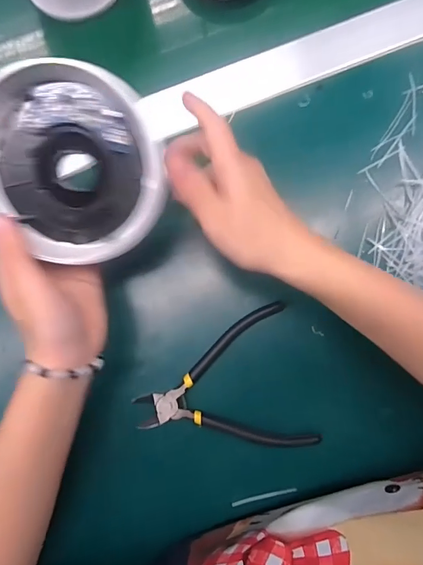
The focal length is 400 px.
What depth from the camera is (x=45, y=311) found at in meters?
0.251

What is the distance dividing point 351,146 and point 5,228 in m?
0.283

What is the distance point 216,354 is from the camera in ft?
1.101

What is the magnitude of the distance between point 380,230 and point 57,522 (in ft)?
1.166

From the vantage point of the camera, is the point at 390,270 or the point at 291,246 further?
the point at 390,270

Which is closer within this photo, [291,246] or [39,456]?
[291,246]

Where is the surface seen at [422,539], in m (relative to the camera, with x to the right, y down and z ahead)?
(0.113, 0.138, 0.206)

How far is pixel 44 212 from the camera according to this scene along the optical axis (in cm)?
27.6

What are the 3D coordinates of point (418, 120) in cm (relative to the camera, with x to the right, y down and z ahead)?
(18.1, -14.1, 34.8)

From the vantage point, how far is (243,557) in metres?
0.241

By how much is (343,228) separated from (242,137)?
0.120 meters

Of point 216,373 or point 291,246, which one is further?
point 216,373

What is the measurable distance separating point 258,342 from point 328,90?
228mm

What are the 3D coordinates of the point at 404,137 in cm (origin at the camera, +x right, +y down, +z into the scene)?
(16.9, -12.7, 34.8)

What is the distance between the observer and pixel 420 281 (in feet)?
1.102

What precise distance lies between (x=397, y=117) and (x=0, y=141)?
1.039 ft

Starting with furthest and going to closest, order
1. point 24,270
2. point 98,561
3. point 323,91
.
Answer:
point 323,91, point 98,561, point 24,270

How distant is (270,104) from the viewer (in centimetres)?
35.4

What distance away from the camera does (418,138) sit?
0.347 metres

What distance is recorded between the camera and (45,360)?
25.3cm

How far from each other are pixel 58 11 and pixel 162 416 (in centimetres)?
36.5

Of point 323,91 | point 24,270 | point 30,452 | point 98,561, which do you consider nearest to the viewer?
point 24,270

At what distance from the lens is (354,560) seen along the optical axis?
21.9 centimetres
